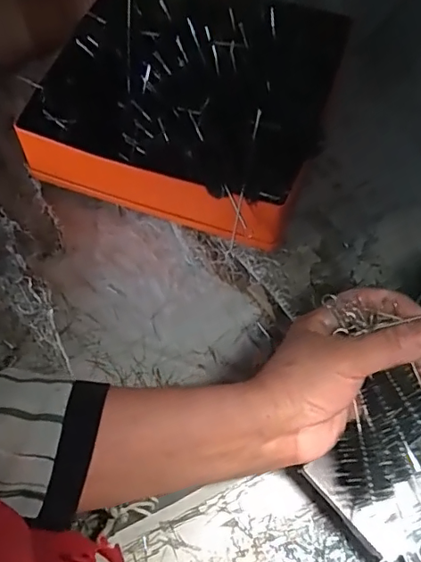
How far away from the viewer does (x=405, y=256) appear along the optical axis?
48.5cm

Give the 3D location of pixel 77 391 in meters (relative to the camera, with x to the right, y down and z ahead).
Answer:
(-0.079, 0.066, 0.309)

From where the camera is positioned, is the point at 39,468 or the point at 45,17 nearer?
the point at 39,468

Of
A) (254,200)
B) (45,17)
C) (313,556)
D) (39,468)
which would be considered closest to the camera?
(39,468)

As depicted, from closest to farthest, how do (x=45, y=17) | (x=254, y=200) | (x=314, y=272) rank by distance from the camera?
(x=254, y=200) → (x=314, y=272) → (x=45, y=17)

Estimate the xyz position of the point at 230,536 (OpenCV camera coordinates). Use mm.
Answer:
(14, 185, 369)

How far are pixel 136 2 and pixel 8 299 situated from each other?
33.2 centimetres

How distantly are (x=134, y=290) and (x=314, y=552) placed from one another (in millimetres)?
259

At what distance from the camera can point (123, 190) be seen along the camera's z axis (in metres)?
0.482

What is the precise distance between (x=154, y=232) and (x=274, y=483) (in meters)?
0.247

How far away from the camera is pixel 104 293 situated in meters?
0.477

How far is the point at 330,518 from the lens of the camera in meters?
0.376

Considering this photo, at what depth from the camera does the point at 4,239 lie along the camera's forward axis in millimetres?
485

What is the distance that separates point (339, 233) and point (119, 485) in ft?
1.036

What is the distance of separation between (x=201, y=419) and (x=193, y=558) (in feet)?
0.456

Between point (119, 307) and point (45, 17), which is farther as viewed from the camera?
point (45, 17)

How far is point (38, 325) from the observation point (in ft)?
1.456

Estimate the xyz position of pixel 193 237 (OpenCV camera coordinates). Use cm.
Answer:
(-1.6, -3.8, 49.2)

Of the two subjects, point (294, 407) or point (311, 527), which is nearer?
point (294, 407)

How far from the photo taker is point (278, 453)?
0.299 m

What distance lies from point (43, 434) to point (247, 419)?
11.2 cm

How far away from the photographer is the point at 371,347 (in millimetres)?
308

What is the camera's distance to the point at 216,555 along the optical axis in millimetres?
363
